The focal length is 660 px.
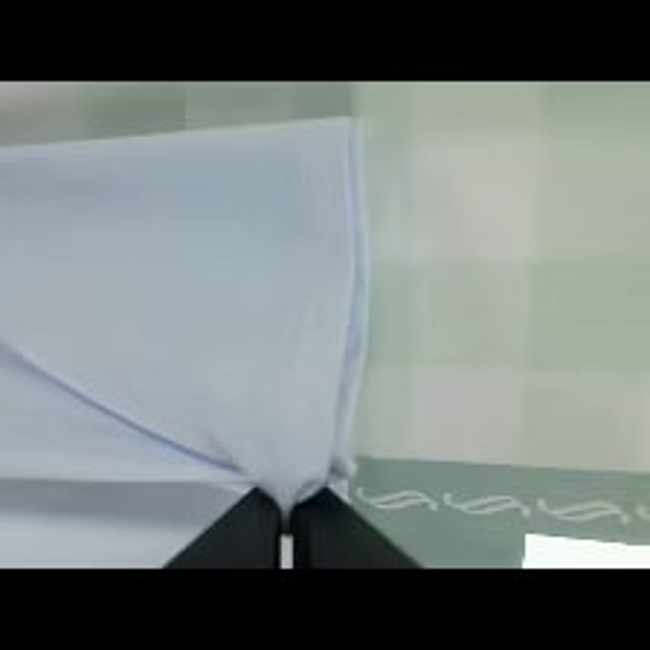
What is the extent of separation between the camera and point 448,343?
0.854 feet

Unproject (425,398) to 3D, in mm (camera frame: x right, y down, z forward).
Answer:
(58, 15, 271)

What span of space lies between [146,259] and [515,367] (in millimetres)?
153

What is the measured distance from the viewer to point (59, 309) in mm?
286

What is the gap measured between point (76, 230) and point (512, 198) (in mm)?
170

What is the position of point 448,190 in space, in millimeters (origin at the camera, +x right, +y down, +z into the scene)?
(60, -62, 239)

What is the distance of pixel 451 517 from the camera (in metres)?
0.286

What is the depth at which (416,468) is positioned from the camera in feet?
0.925

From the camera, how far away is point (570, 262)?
0.240m

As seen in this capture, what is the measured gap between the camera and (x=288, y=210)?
0.252 meters

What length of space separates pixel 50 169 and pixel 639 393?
0.245 meters

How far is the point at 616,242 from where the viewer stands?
234 mm

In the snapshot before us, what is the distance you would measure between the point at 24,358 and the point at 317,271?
138mm

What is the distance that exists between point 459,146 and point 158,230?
11.9cm

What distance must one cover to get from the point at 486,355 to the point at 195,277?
11.9cm

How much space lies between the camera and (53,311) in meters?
0.288

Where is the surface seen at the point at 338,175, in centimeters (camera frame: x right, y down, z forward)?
(2.1, -6.8, 24.4)

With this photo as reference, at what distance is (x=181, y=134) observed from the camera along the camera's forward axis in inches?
9.87
